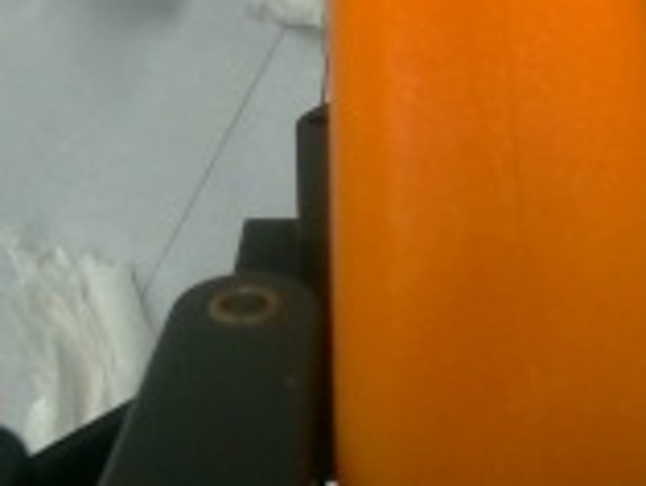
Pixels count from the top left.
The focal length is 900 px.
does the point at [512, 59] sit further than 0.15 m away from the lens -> no
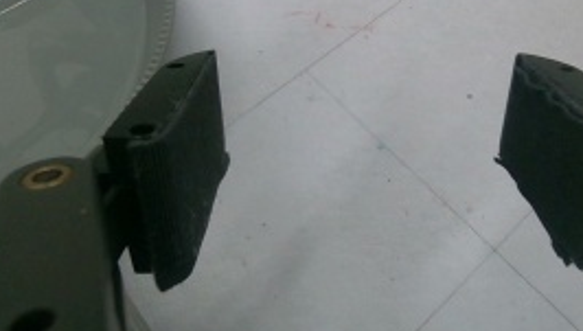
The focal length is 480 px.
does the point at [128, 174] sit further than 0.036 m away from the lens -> yes
